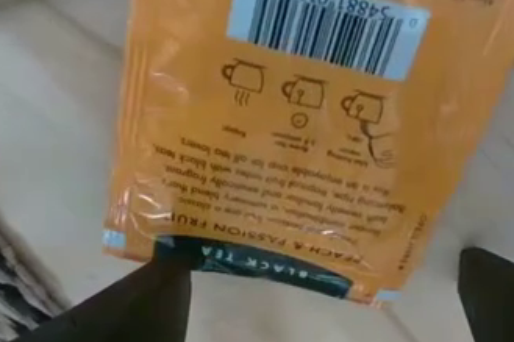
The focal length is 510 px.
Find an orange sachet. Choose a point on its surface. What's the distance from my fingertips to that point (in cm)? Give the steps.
Where the fingertips would meet: at (327, 264), depth ≈ 10.9 cm
Orange sachet: at (327, 36), depth ≈ 8.0 cm
Ahead = object depth - fingertip depth = 8.0 - 10.9 = -2.9 cm
Right of the fingertips ≈ -0.3 cm
Down from the fingertips ≈ -4.1 cm
Distance = √(ahead² + right² + down²) = √((-2.9)² + (-0.3)² + (-4.1)²) = 5.0 cm
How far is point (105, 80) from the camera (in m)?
0.10
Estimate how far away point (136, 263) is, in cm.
11.5
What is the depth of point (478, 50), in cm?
8.1
